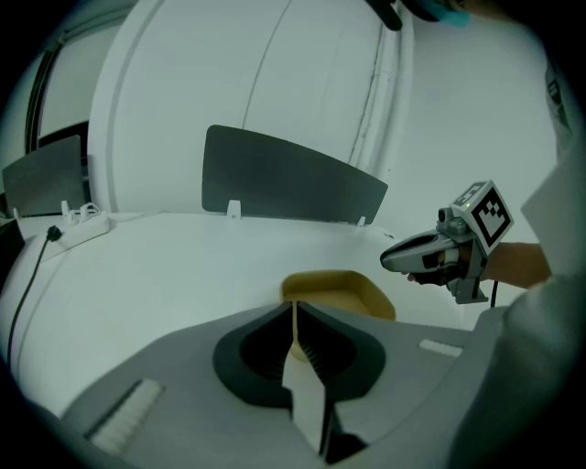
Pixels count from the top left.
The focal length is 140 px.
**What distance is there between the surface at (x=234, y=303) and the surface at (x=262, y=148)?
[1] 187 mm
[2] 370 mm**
[2] 370 mm

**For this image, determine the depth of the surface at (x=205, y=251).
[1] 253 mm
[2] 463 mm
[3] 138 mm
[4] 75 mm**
[1] 253 mm

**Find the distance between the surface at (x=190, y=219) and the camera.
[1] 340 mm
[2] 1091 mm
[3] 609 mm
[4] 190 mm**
[1] 340 mm

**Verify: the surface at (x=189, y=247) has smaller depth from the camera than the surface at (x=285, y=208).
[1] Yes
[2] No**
[1] Yes

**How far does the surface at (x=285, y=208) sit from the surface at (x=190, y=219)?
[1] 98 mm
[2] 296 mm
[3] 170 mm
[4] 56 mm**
[2] 296 mm

